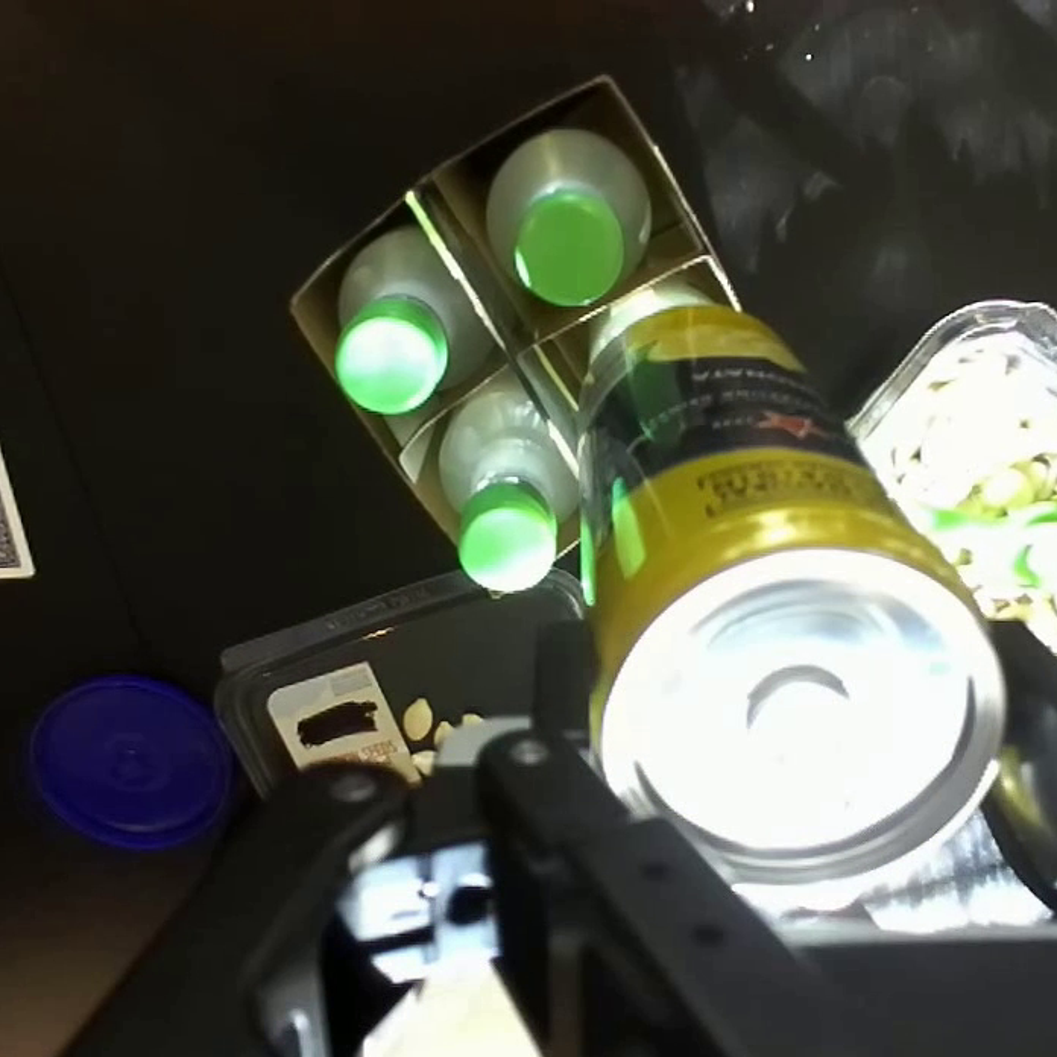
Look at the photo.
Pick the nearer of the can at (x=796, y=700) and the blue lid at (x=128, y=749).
The can.
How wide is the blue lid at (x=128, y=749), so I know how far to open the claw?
8.9 cm.
